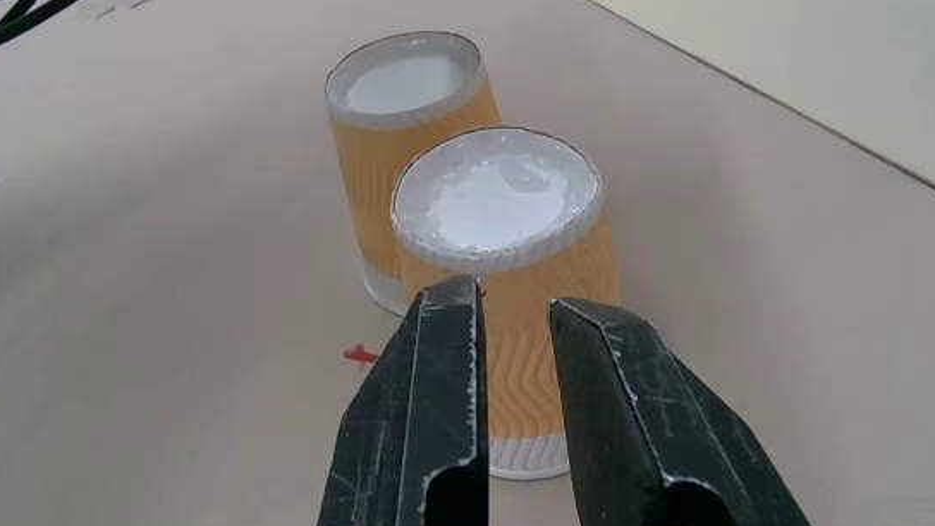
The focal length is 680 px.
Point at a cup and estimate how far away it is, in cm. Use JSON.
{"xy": [502, 203], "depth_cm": 16.9}
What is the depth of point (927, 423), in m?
0.206
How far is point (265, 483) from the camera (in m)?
0.228
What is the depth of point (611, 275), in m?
0.179
